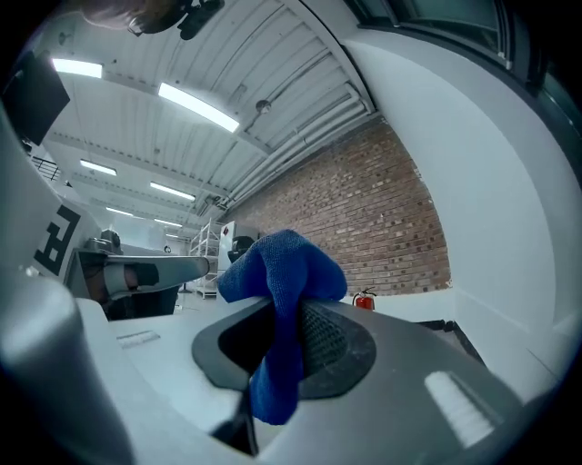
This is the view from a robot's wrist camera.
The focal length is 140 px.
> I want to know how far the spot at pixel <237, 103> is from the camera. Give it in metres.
1.46 m
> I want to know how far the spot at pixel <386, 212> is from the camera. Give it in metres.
1.16 m
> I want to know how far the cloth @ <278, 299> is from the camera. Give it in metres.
0.09 m
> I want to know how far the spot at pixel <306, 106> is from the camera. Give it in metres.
1.56 m
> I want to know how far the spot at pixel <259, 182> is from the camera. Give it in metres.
2.65 m
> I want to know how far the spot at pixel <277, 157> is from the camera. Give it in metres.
2.14 m
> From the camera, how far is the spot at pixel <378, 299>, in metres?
1.04 m
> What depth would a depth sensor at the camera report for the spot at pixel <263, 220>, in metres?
2.56 m
